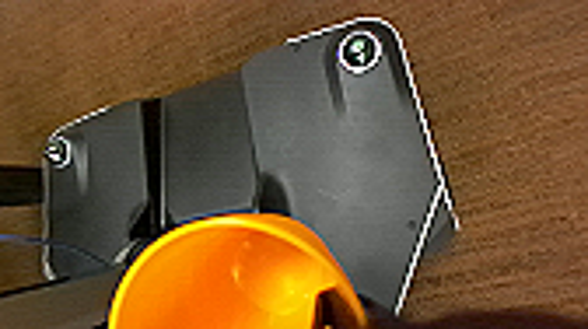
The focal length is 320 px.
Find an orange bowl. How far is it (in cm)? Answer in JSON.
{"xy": [236, 274], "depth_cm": 17.0}
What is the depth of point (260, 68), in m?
0.473
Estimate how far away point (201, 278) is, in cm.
15.6
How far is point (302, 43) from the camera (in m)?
0.456
